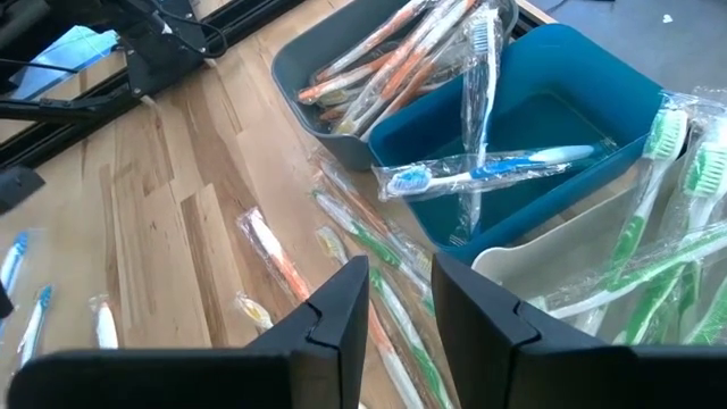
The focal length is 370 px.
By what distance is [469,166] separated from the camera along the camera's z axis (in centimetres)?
27.0

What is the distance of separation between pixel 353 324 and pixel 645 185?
22.4cm

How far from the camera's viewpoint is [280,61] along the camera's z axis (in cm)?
35.3

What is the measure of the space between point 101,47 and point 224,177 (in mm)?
461

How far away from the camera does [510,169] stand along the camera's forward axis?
0.901ft

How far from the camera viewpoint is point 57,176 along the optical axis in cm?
50.9

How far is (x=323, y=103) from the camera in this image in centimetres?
37.3

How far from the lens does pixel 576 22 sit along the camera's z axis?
4.749 ft

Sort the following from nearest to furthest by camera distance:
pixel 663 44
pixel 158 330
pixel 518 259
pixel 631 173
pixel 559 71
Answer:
1. pixel 518 259
2. pixel 631 173
3. pixel 559 71
4. pixel 158 330
5. pixel 663 44

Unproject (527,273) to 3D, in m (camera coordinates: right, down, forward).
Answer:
(0.107, 0.047, 0.251)

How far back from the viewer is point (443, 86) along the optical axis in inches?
11.67

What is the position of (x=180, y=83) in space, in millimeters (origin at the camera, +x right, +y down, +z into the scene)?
(-275, -173, 525)

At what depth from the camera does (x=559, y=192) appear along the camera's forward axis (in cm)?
22.8

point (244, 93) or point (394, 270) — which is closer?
point (394, 270)

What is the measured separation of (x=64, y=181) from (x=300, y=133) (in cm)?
35.8

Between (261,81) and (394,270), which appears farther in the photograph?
(261,81)

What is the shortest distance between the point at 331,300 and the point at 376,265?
0.235 meters
